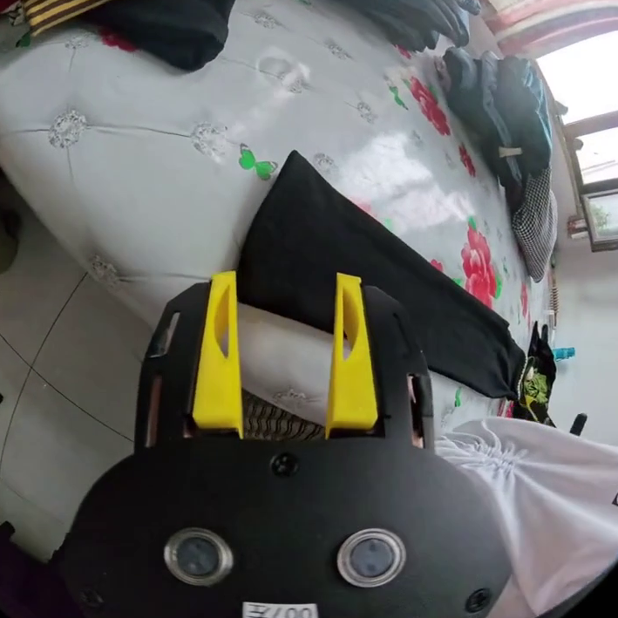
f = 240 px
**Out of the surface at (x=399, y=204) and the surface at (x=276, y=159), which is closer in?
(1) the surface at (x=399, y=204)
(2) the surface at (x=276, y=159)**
2

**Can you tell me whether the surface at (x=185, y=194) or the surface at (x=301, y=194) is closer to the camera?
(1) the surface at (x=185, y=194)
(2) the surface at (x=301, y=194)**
1

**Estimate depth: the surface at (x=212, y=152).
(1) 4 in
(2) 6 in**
2

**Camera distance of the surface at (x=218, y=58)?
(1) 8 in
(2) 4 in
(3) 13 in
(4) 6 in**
4

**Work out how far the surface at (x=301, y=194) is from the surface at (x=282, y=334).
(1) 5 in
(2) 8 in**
1

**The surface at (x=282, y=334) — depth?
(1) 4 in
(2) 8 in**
2

